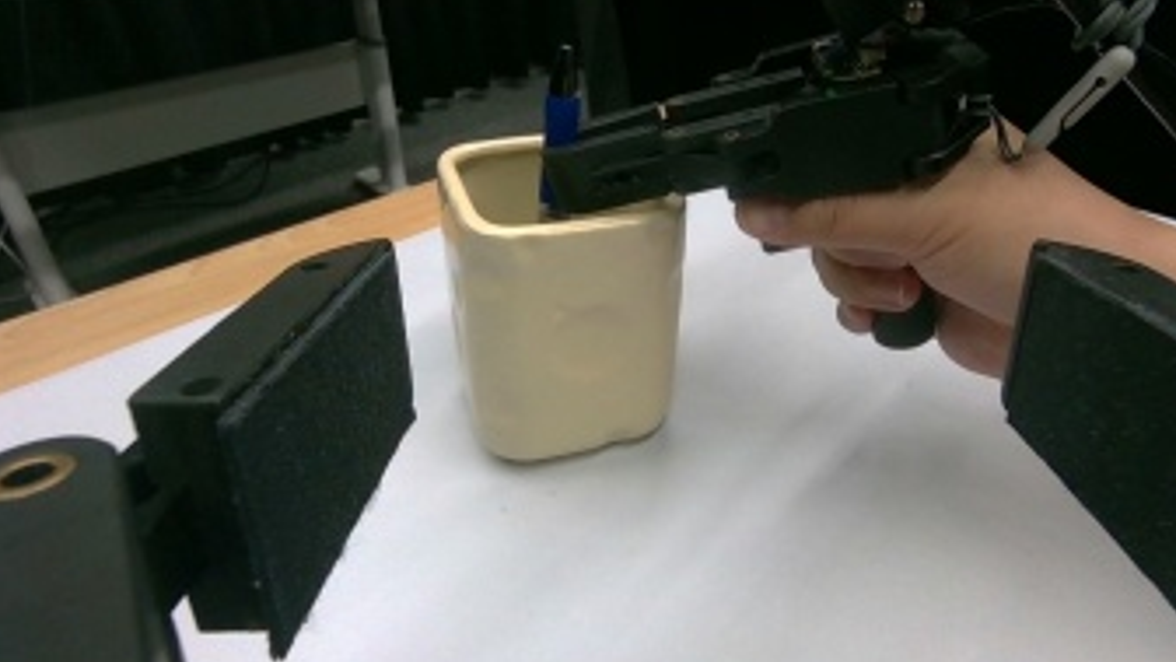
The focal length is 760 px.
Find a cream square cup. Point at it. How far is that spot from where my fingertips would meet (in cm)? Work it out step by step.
Where the fingertips would meet: pixel (722, 329), depth ≈ 11.2 cm
Cream square cup: pixel (565, 281), depth ≈ 25.6 cm
Ahead = object depth - fingertip depth = 25.6 - 11.2 = 14.4 cm
Right of the fingertips ≈ -4.0 cm
Down from the fingertips ≈ -1.3 cm
Total distance = √(ahead² + right² + down²) = √(14.4² + (-4.0)² + (-1.3)²) = 15.0 cm
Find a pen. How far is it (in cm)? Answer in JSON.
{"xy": [565, 103], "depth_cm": 25.6}
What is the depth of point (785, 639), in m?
0.247
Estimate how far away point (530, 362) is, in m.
0.271
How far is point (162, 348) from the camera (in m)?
0.361
